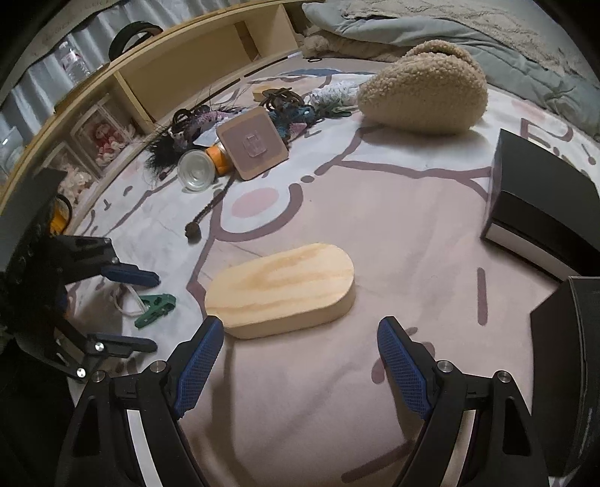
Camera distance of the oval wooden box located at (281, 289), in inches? 5.1 in
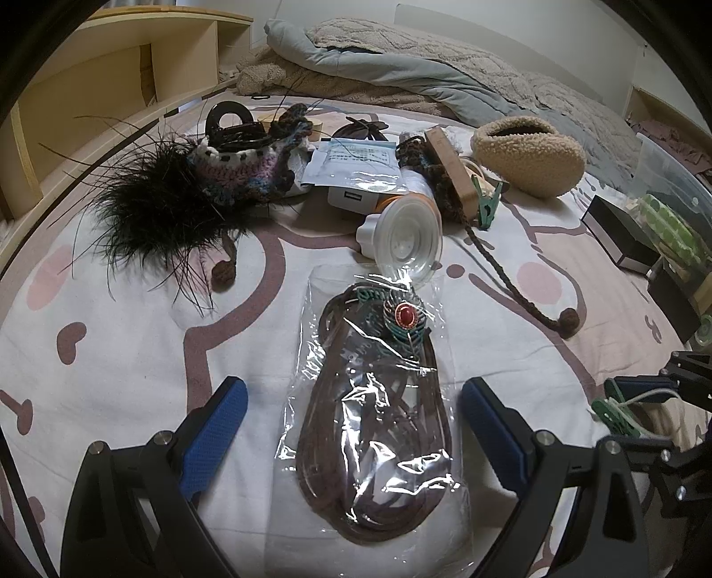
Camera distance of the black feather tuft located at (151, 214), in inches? 5.5 in
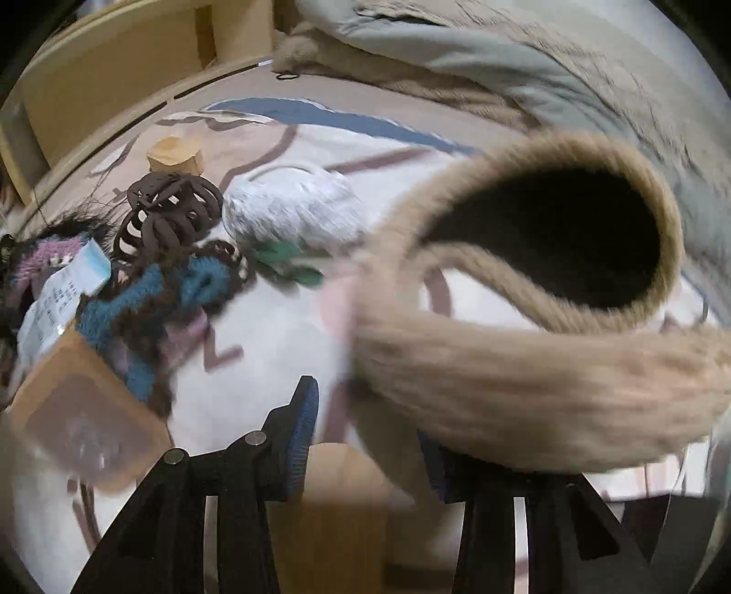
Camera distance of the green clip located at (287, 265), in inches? 5.6 in
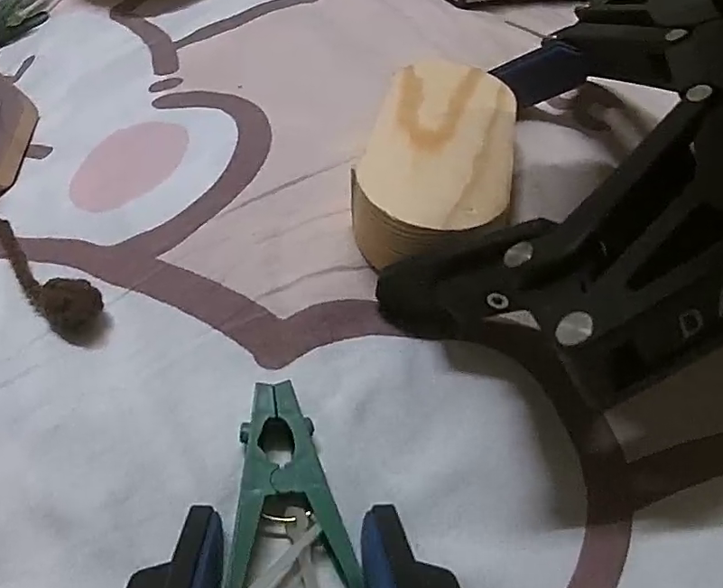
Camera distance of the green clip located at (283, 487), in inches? 4.1 in
